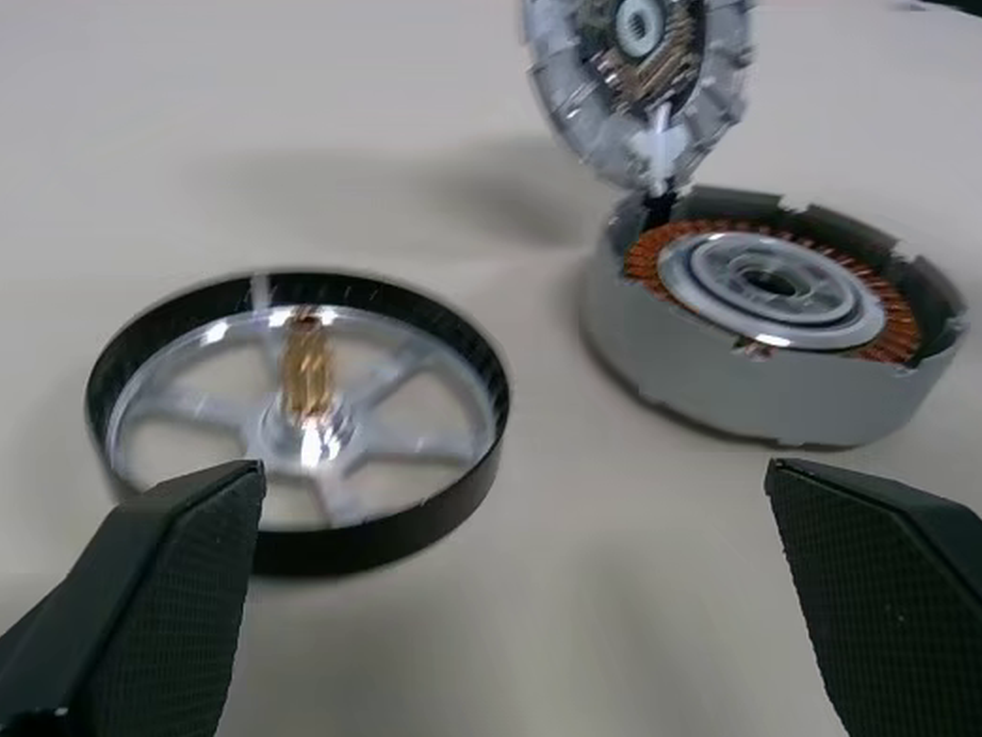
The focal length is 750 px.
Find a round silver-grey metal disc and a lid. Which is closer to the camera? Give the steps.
Round silver-grey metal disc: pixel (773, 291), depth ~ 19.4 cm
Lid: pixel (639, 49), depth ~ 21.5 cm
Compare the depths: 19.4 < 21.5
Answer: round silver-grey metal disc
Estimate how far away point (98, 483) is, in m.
0.152
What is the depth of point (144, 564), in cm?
6.8
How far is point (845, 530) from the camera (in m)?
0.084
